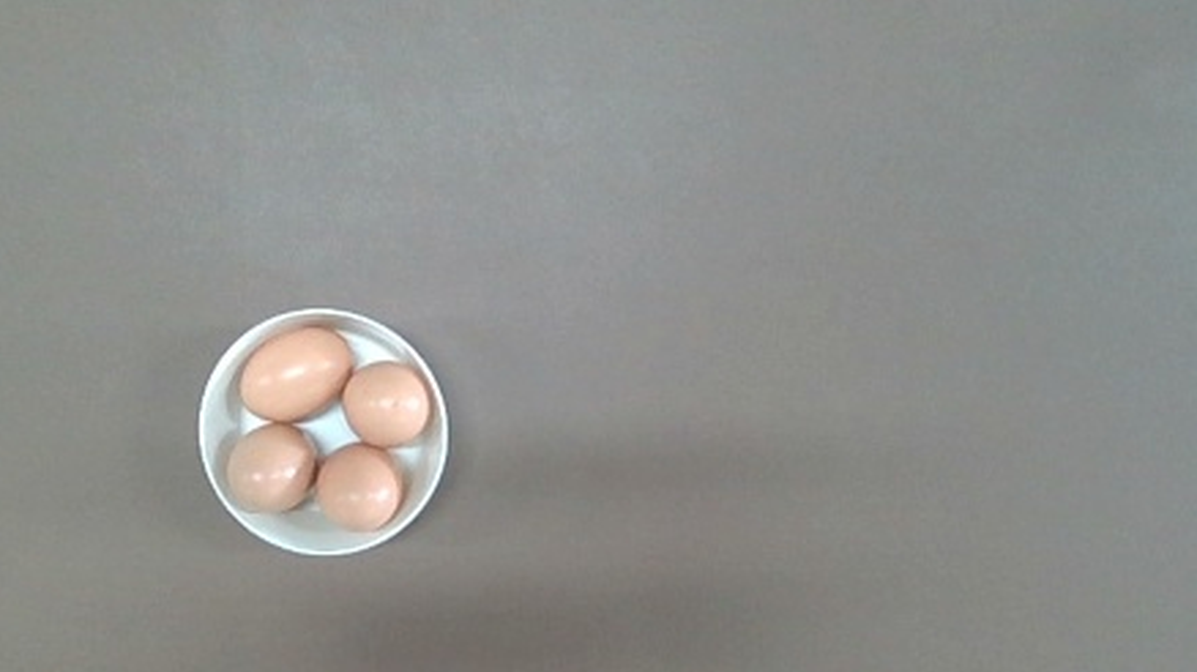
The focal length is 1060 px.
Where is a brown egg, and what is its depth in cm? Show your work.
Position in the image: (301, 367)
Opposite edges: (241, 374), (348, 374)
Size in the image = 348 − 241 = 107 px
Actual size ≈ 5.1 cm
Depth = focal length × actual size / size in the image = 1060 × 5.1 / 107 = 50.5 cm
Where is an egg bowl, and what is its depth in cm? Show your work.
Position in the image: (301, 531)
Opposite edges: (200, 432), (446, 432)
Size in the image = 446 − 200 = 246 px
Actual size ≈ 12.1 cm
Depth = focal length × actual size / size in the image = 1060 × 12.1 / 246 = 52.1 cm
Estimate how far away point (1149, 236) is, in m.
0.535
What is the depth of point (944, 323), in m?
0.543
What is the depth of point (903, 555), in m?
0.565
